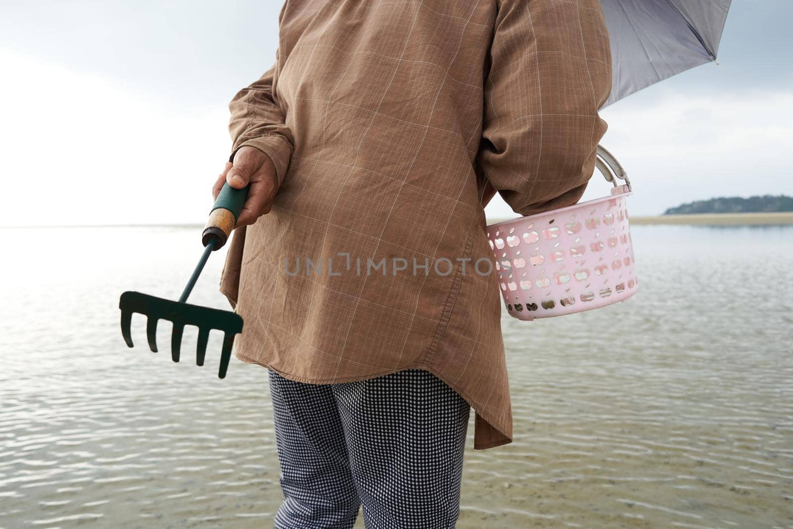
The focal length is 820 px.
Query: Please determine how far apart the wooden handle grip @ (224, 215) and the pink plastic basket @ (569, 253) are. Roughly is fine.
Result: 2 ft
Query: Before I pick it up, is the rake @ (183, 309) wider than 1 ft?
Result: no
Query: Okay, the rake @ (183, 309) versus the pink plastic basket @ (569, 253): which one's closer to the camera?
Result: the rake
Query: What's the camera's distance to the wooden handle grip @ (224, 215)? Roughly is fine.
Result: 4 ft
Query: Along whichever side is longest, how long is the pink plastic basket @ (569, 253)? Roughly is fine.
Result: 1 ft
